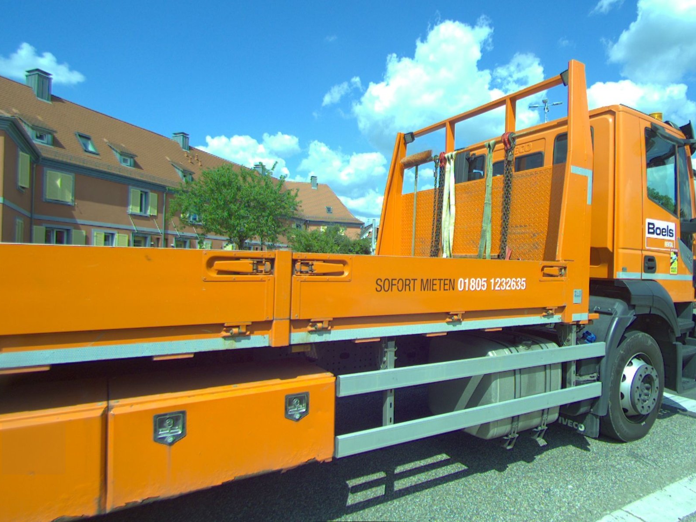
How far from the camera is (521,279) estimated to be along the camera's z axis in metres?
2.75

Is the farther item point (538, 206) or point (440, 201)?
point (440, 201)

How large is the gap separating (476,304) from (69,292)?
2029 mm

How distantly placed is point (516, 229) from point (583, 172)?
0.71 metres

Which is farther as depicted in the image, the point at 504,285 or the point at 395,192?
the point at 395,192

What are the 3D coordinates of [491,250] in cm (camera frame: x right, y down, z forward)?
(134, -10, 395)

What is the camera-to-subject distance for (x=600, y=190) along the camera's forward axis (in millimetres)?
3612

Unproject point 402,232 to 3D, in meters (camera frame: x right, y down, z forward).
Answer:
(0.68, -0.34, 5.22)

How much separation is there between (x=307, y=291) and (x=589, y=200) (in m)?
2.35

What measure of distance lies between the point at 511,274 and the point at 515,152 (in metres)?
1.49

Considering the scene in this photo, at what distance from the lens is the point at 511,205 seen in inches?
147

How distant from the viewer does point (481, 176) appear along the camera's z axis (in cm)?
404

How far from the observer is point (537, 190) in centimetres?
350

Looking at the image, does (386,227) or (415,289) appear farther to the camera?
(386,227)

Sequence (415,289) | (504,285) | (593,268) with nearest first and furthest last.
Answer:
(415,289), (504,285), (593,268)

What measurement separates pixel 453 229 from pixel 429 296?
2.19 metres

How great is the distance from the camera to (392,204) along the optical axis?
525 centimetres

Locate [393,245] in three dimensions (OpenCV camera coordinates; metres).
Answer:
(0.57, -0.18, 5.29)

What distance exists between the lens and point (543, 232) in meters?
3.47

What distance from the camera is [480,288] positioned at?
2565 mm

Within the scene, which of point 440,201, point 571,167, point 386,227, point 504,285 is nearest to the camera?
point 504,285

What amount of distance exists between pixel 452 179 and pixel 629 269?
6.25 feet

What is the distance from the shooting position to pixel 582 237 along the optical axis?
372 cm
